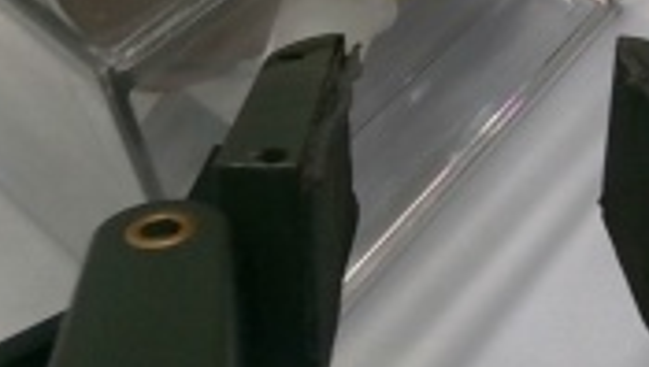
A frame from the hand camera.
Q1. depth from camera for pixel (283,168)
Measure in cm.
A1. 7.5 centimeters

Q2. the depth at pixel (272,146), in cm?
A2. 7.9 centimeters

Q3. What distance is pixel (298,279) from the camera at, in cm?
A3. 7.7 centimeters

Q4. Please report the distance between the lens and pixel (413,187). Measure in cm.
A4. 19.3 centimeters

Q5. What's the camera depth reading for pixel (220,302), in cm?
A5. 6.3 centimeters

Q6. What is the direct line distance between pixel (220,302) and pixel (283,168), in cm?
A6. 1.7 centimeters

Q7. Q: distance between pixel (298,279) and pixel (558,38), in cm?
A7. 16.2 centimeters

